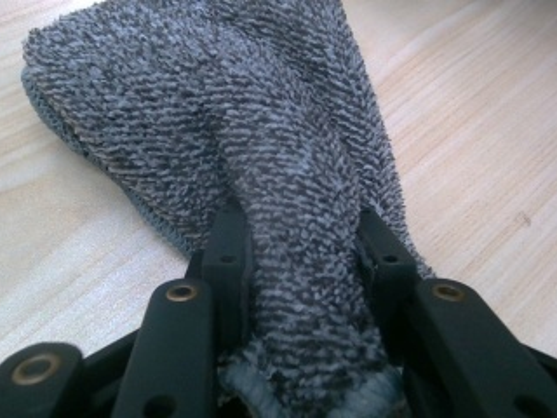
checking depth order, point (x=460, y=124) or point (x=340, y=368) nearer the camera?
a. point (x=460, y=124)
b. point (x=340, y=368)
b
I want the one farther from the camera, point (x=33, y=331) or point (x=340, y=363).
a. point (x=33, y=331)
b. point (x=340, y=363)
a
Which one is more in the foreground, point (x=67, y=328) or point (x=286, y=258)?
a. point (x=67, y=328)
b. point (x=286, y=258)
b
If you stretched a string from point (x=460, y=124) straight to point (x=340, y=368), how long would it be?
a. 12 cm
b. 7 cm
a
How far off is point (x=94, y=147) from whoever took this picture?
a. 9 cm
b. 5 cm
a
